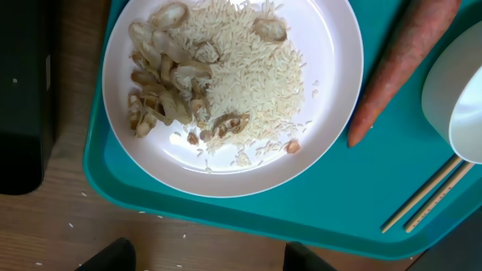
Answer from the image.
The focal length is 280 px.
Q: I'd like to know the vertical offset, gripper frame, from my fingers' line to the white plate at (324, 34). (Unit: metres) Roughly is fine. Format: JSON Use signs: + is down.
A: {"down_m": -0.06}
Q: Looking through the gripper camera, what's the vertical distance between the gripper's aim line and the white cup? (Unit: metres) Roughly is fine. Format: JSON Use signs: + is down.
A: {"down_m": -0.03}
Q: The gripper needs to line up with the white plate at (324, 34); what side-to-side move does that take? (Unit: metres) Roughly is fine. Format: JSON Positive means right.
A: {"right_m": 0.08}
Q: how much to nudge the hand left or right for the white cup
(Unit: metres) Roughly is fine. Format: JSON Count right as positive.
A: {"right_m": 0.17}
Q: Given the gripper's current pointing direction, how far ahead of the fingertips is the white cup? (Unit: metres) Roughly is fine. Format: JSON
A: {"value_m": 0.12}
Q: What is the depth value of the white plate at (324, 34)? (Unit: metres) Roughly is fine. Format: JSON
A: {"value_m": 0.20}
